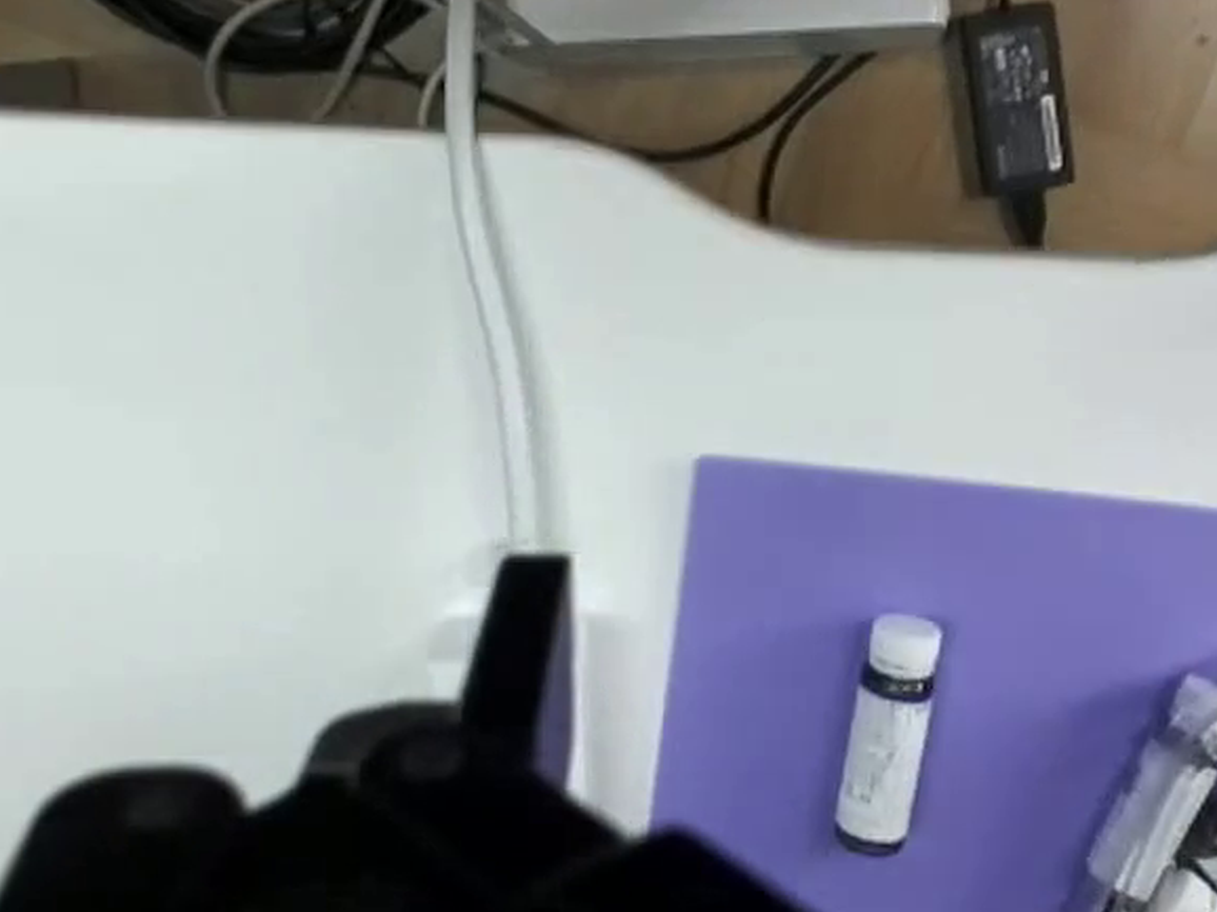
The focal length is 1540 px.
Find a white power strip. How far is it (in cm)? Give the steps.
Position in the image: (655, 22)
Edges: (534, 28), (948, 5)
Size in the image = √((948 - 534)² + (28 - 5)²) = 415 px
Real size ≈ 28.5 cm
Depth = focal length · real size / size in the image = 1540 · 28.5 / 415 = 105.8 cm
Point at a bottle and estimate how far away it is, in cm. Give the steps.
Position in the image: (889, 727)
Edges: (867, 854), (909, 615)
Size in the image = √((909 - 867)² + (854 - 615)²) = 243 px
Real size ≈ 8.1 cm
Depth = focal length · real size / size in the image = 1540 · 8.1 / 243 = 51.3 cm
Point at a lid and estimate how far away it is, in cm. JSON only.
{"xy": [908, 639], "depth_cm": 48.7}
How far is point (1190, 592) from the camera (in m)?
0.504
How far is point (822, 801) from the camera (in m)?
0.522
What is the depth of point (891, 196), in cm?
117.1
